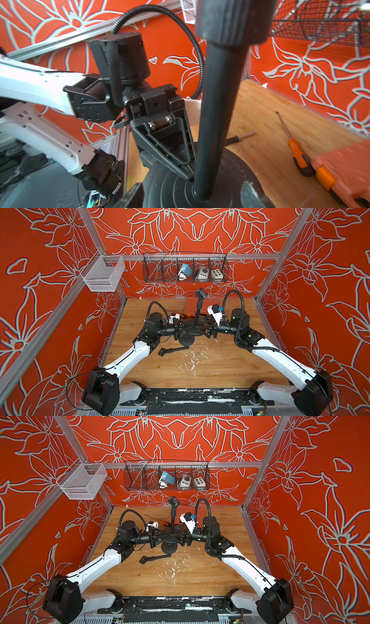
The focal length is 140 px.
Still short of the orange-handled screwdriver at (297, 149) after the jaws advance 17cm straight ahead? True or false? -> true
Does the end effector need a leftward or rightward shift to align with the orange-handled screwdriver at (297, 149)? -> right
